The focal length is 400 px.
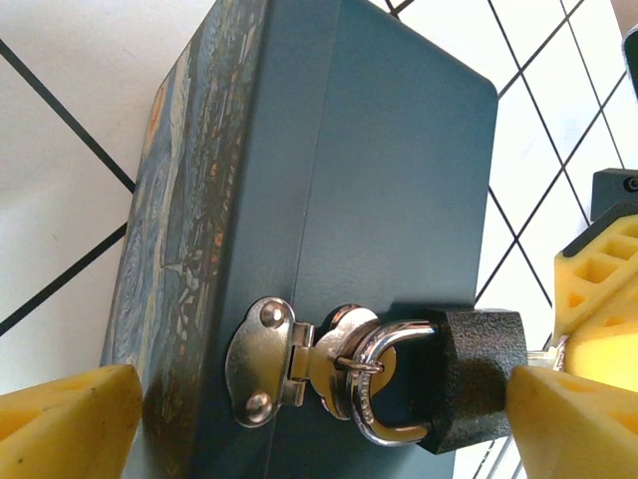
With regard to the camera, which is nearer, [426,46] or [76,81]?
[426,46]

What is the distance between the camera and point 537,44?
0.342 metres

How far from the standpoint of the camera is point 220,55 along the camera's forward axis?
9.6 centimetres

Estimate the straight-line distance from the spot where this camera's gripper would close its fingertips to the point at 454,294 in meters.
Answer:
0.040

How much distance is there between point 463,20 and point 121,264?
288mm

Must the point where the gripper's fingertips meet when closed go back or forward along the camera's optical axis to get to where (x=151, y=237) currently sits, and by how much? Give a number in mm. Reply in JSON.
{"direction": "forward", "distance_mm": 35}

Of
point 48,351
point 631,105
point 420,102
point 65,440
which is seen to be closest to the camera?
point 65,440

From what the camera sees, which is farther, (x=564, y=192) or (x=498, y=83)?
(x=564, y=192)

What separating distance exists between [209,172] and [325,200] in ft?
0.088

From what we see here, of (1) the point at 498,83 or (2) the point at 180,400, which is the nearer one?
(2) the point at 180,400

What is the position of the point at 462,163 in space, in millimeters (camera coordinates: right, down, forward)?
(38, -21, 103)

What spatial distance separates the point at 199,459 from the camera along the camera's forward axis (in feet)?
0.221

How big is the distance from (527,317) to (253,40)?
0.338 m

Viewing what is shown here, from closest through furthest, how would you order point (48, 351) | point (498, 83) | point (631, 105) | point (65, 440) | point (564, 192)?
point (65, 440) → point (48, 351) → point (498, 83) → point (564, 192) → point (631, 105)

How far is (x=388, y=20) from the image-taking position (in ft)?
0.296

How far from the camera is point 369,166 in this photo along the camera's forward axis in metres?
0.086

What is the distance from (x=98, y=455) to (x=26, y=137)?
137 millimetres

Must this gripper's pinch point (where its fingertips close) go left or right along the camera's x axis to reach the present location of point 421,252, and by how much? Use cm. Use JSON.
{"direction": "right", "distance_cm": 2.3}

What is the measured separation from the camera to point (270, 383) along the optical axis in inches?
2.79

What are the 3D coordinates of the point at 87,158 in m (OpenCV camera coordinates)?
(-0.099, -0.036, 0.168)

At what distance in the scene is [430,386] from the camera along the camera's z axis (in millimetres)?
86

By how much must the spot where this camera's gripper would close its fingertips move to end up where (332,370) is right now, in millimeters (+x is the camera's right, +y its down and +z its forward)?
(2, -9, -17)

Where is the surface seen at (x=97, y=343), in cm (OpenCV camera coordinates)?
(-9.6, 4.4, 17.0)

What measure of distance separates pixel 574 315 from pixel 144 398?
0.125 m

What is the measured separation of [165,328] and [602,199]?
18.5 cm

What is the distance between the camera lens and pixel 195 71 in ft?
0.382

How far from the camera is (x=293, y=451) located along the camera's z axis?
0.075 metres
